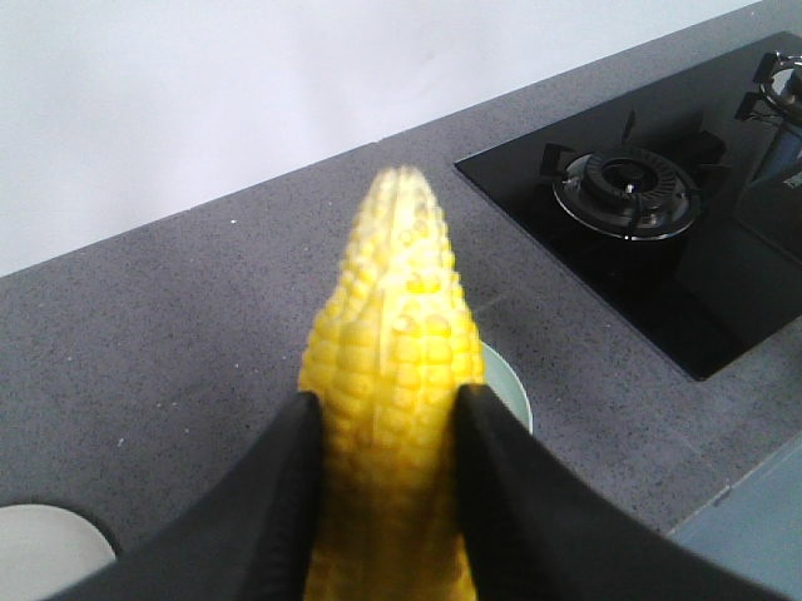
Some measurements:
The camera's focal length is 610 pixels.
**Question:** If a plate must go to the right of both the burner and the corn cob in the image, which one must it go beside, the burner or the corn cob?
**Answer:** The burner.

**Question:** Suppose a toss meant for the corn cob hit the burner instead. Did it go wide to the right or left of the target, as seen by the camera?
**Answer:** Right.

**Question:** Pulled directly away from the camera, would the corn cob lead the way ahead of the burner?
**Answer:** No.

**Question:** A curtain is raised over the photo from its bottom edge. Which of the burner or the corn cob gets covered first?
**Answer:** The corn cob.

